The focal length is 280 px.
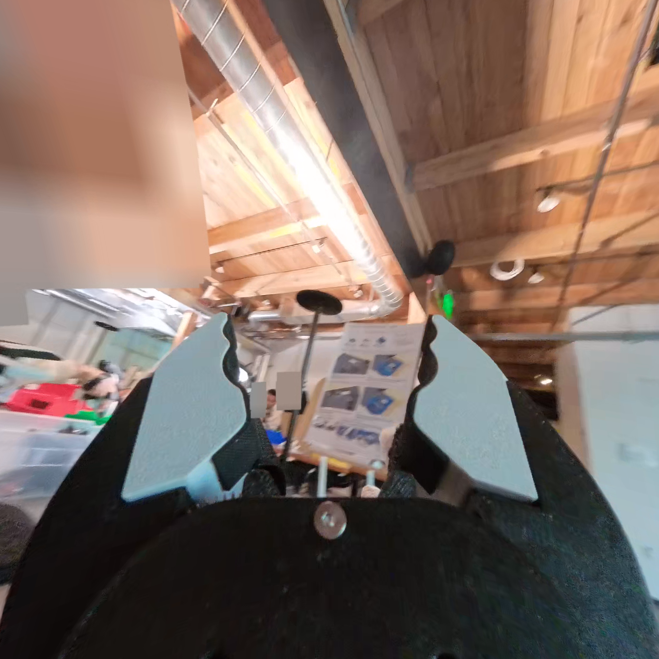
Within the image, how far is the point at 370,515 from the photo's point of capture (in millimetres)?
51

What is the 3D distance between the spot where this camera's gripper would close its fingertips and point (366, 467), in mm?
615

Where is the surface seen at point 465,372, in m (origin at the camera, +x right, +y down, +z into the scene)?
(0.044, 0.014, 0.090)

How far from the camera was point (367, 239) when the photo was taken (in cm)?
270.7

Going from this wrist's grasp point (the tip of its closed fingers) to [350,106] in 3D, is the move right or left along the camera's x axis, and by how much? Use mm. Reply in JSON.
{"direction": "right", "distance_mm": 123}

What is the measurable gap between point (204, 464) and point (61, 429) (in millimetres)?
835

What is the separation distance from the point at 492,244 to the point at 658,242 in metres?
1.308

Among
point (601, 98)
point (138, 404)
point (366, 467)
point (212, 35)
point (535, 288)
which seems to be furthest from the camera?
point (535, 288)

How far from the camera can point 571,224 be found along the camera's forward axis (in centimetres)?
287.2

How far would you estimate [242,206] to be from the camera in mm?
3639

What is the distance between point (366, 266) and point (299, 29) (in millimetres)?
1901

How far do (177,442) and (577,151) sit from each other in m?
3.357

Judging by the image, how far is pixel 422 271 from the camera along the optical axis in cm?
305.9

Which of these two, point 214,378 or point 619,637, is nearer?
point 619,637

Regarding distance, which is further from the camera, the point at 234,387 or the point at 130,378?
the point at 130,378

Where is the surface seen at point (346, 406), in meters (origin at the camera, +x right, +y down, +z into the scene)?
(0.048, 0.221, 0.791)

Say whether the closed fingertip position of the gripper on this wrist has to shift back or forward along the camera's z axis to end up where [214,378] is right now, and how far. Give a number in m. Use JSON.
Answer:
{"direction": "back", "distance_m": 0.059}

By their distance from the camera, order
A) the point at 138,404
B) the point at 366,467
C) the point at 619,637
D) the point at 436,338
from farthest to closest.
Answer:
the point at 366,467, the point at 436,338, the point at 138,404, the point at 619,637

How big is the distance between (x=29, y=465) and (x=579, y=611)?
67.9 cm

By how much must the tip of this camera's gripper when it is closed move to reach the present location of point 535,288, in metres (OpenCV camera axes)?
(2.940, -0.571, 3.792)

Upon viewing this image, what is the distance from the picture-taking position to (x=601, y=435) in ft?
11.528

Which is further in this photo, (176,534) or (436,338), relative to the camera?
(436,338)

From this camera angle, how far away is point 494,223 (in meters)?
3.079

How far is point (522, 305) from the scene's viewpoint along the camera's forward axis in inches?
156.57

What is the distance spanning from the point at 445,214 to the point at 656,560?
4311mm

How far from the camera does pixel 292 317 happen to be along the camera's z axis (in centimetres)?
471.8

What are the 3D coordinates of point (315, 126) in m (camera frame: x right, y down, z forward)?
(-0.128, -1.828, 2.489)
